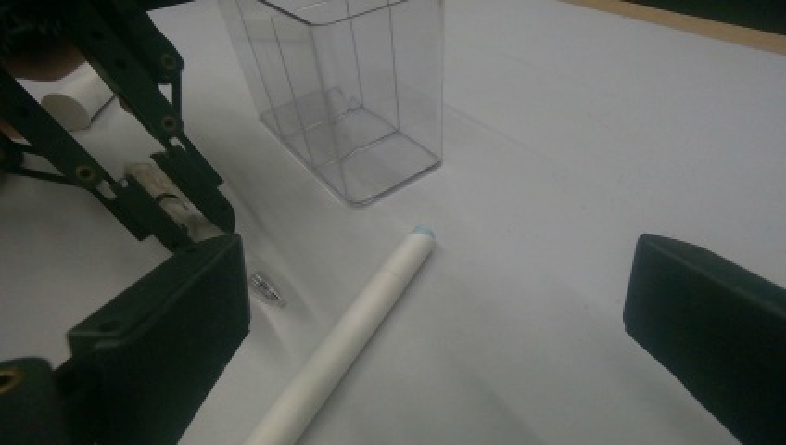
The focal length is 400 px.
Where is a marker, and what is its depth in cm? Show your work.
Location: (353, 334)
Opposite edges: (331, 332), (359, 354)
Size in the image = √((359 − 331)² + (354 − 332)²) = 36 px
Physical size ≈ 1.2 cm
Distance from the camera = focal length × physical size / size in the image = 400 × 1.2 / 36 = 13.3 cm
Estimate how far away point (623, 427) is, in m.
0.120
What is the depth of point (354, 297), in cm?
16.1
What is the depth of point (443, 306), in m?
0.155
